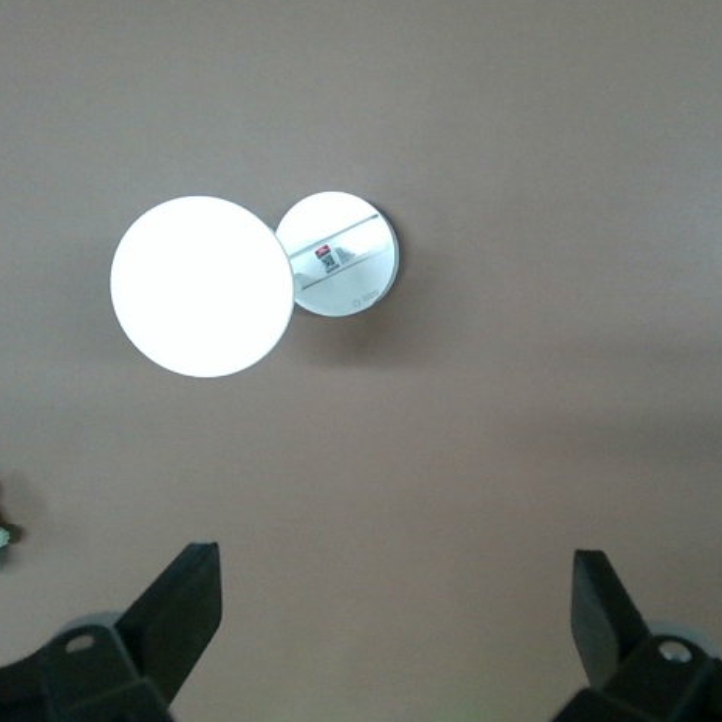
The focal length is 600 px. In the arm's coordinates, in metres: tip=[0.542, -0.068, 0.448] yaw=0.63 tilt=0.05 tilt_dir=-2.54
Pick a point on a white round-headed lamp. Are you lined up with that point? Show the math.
White round-headed lamp: at (201, 272)
Spot straight below the gripper: (446, 380)
Gap right in the picture ~ -0.150 m
Gap up in the picture ~ 0.100 m
Picture right, in the arm's axes = (cos(yaw), sin(yaw)) = (cos(0.63), sin(0.63)) = (0.808, 0.589)
Picture up, in the arm's axes = (-sin(yaw), cos(yaw)) = (-0.589, 0.808)
Move = gap right * picture right + gap up * picture up = -0.150 * (0.808, 0.589) + 0.100 * (-0.589, 0.808) = (-0.180, -0.008) m
New position = tip + move = (0.542, -0.068) + (-0.180, -0.008) = (0.362, -0.076) m
Length of the move = sqrt((-0.180)**2 + (-0.008)**2) = 0.180 m
Lined up (within 0.02 m)? 0.180 >= 0.02, so no
